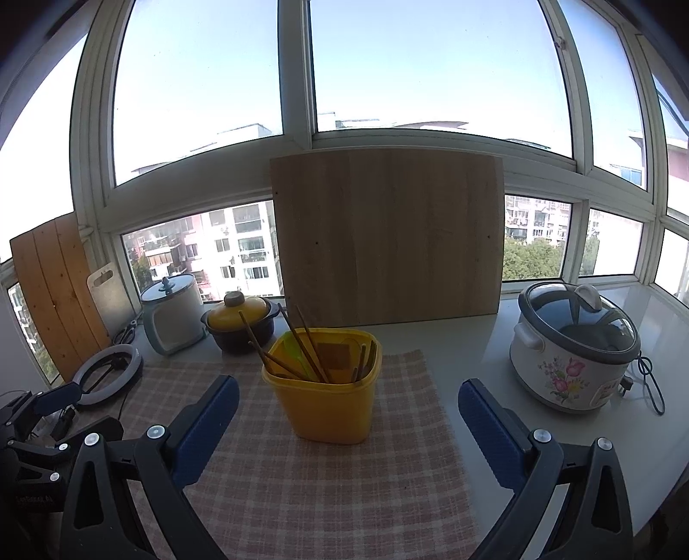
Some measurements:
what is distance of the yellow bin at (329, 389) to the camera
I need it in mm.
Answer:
About 279 mm.
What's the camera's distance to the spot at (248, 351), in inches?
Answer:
About 22.2 in.
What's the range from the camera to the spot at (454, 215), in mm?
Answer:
About 556 mm.
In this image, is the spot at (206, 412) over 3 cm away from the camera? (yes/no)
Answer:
Yes.
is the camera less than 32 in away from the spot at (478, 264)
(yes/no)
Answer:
Yes.
